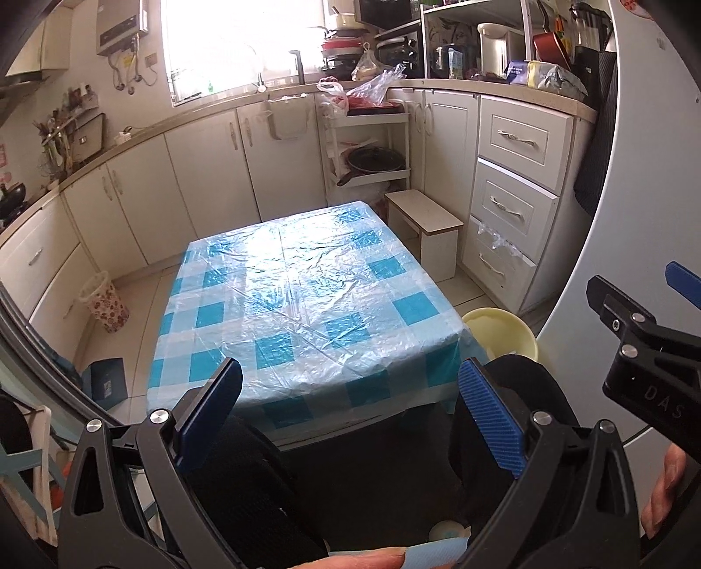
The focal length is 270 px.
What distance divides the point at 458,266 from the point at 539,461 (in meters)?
1.159

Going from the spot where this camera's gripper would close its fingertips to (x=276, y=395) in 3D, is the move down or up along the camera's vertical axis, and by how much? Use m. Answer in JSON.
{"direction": "down", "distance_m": 0.103}

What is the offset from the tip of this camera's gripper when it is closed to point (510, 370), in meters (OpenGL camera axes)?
(0.171, -0.057, -0.108)

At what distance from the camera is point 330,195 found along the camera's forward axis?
1311 millimetres

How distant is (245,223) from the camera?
131.3 centimetres

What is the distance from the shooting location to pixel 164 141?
2.961ft

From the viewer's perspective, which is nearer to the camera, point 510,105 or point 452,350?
point 452,350

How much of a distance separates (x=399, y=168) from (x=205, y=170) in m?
0.923

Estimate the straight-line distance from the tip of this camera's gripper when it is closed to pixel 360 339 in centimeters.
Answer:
24.1

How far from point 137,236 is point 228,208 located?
555mm

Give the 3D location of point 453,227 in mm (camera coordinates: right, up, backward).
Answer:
(375, 203, -907)

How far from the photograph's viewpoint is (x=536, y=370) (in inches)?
8.80

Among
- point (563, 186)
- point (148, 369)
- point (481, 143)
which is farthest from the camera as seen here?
point (148, 369)

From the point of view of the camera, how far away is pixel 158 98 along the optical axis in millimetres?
1058

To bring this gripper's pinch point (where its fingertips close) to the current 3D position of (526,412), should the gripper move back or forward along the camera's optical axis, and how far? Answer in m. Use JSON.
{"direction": "back", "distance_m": 0.065}

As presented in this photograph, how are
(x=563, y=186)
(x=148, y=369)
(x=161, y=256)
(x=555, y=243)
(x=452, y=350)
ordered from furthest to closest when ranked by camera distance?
(x=161, y=256), (x=148, y=369), (x=555, y=243), (x=563, y=186), (x=452, y=350)

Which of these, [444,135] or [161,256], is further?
[161,256]

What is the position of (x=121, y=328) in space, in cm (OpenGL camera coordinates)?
(-112.8, -21.9, -97.1)

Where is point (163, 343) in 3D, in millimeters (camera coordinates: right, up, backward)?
(-319, -102, -376)

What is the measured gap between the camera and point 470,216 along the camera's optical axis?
886mm

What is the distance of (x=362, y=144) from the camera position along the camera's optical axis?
1.200 meters

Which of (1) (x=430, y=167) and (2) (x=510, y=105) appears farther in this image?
(1) (x=430, y=167)

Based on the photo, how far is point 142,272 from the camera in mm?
1239

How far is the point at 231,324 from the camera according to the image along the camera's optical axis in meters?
0.409

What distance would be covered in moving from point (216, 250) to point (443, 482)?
79.6 centimetres

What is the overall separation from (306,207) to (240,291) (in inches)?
39.11

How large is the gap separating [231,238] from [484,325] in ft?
2.214
